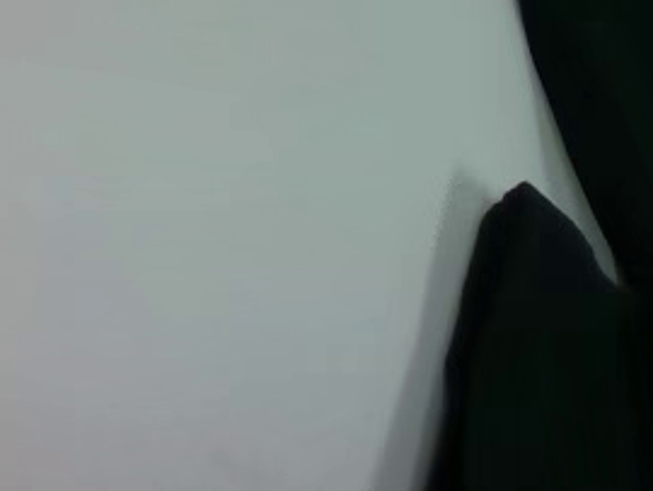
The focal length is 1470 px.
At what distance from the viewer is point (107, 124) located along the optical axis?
22.0cm

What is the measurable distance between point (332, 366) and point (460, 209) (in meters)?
0.06

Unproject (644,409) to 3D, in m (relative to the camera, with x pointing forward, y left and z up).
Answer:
(0.287, -0.062, -0.032)

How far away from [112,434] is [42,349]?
0.047ft

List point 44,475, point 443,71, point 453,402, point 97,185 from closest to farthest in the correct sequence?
point 44,475
point 97,185
point 453,402
point 443,71

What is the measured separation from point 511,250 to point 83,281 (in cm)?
10.8

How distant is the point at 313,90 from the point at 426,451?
0.07 metres

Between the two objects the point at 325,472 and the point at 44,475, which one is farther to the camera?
the point at 325,472

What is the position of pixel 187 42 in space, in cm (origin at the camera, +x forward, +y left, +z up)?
(24.4, 2.3, 3.4)

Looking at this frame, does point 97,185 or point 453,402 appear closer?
point 97,185

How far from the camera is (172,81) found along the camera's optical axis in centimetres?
23.6

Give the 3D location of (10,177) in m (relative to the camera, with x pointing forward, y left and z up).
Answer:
(0.201, 0.043, 0.009)

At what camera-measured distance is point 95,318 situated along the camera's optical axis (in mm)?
200

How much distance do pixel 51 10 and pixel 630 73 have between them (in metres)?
0.18

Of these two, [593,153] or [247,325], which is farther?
[593,153]

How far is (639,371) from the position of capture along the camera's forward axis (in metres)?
0.29

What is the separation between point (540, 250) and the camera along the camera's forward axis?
290 millimetres

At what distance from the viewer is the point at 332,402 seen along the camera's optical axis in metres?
0.23

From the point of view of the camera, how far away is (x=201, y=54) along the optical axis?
0.24 metres

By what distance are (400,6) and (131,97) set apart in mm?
92

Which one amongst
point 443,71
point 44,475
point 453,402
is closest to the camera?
point 44,475

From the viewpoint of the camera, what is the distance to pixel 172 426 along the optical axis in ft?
0.66

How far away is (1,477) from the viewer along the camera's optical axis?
178 mm
